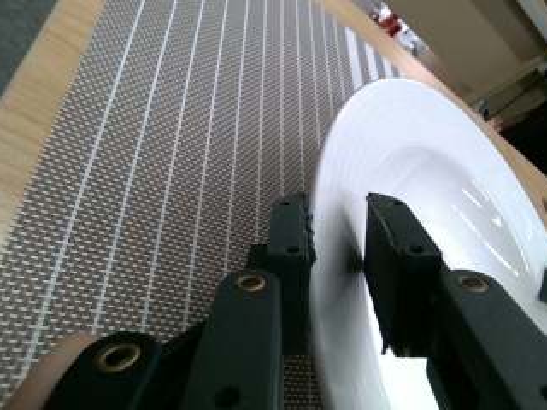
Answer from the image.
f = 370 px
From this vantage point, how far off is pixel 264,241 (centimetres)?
Pixel 264,241 sits about 15.4 cm away.
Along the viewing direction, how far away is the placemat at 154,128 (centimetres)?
Its depth is about 14.6 cm.
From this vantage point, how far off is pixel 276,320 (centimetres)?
Approximately 6.0 cm.
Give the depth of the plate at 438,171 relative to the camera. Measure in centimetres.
Roughly 19.1 cm.
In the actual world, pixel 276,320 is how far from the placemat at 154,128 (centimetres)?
My estimate is 10.8 cm.
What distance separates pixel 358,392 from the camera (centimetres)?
Looks like 8.0 cm.
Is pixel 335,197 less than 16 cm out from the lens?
Yes.
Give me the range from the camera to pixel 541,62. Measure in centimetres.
The camera is 150.3 cm from pixel 541,62.
